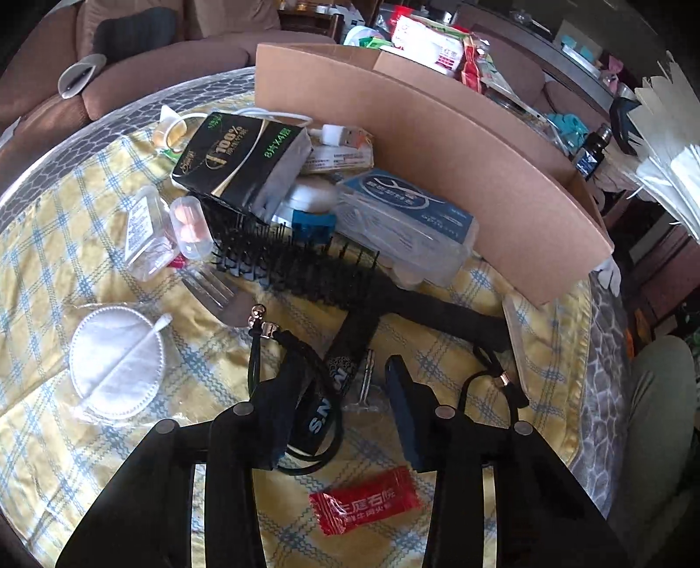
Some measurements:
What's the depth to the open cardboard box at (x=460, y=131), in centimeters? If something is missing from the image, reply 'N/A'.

about 14.6 cm

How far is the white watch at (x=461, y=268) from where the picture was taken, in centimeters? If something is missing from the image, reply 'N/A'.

N/A

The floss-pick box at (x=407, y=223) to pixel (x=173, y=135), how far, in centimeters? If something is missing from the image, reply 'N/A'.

about 23.4 cm

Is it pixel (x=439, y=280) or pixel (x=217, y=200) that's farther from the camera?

pixel (x=439, y=280)

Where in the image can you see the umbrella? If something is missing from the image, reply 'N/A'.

N/A

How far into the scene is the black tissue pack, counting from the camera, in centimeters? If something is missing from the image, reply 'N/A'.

about 11.7 cm

